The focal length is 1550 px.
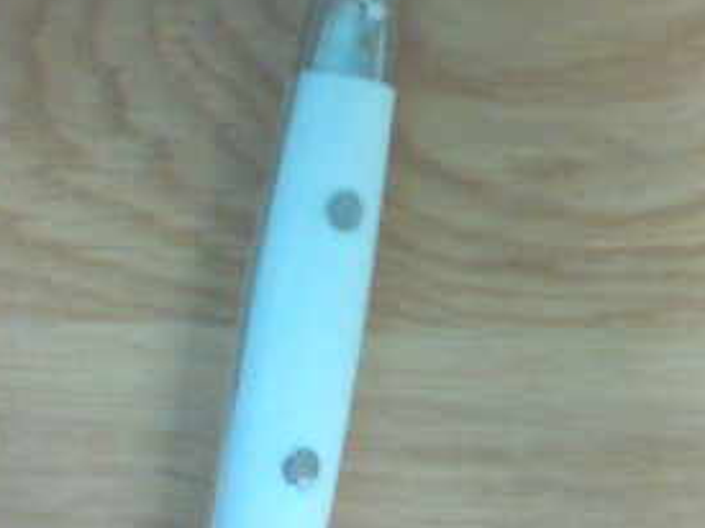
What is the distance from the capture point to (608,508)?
20.0 cm

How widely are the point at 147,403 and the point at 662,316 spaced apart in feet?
0.22

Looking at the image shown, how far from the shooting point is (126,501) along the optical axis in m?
0.20

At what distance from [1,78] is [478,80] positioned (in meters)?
0.06

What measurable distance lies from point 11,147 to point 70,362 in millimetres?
29

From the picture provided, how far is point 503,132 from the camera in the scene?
20.2 cm

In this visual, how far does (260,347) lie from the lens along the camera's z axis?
0.19 metres

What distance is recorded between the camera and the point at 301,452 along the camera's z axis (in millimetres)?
187

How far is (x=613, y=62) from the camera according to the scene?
0.662 ft

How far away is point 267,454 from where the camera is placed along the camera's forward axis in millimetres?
187

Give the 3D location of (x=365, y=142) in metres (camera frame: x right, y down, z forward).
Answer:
(0.002, -0.015, 0.189)

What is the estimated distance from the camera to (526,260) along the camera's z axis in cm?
20.1

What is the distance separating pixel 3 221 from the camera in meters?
0.20

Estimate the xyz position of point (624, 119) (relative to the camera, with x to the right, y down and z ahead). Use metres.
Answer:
(0.035, -0.019, 0.201)

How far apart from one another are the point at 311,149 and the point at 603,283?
4.3cm

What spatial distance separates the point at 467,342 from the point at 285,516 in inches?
1.32

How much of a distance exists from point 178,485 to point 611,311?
6.0 cm

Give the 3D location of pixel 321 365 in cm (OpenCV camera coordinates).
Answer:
(-0.4, 1.2, 18.8)
